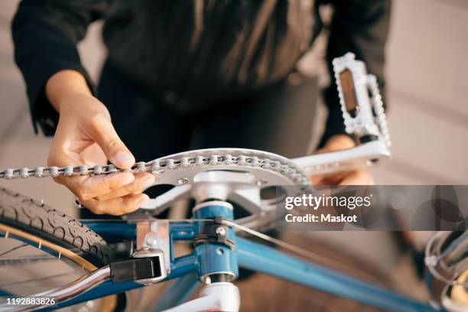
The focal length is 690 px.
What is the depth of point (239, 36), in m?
0.793
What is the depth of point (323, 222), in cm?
64.6
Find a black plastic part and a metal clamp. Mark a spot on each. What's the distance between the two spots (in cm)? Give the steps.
Black plastic part: pixel (135, 269), depth: about 57.6 cm
Metal clamp: pixel (151, 251), depth: about 58.9 cm
Gap across the image: about 1.8 cm
Depth gap = 58.9 - 57.6 = 1.3 cm
Straight-line distance = sqrt(gap across the image^2 + depth gap^2) = sqrt(1.8^2 + 1.3^2) = 2.2 cm
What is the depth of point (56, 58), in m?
0.690
